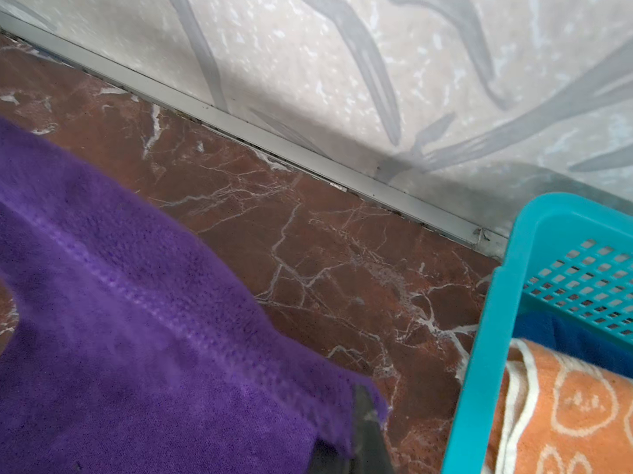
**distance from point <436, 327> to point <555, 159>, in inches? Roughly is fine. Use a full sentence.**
Measured in 3D, the distance from point <436, 327> to point <555, 159> is 6 in.

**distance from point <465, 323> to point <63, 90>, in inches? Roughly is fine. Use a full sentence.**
Measured in 3D, the distance from point <465, 323> to point <63, 90> is 19 in.

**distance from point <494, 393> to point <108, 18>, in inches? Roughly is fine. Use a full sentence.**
Measured in 3D, the distance from point <494, 393> to point <108, 18> is 18 in.

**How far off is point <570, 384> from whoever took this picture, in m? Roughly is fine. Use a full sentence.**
Point <570, 384> sits 0.17 m from the camera.

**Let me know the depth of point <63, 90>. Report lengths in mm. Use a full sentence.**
In this image, the depth of point <63, 90> is roughly 360 mm.

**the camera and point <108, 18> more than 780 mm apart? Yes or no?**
no

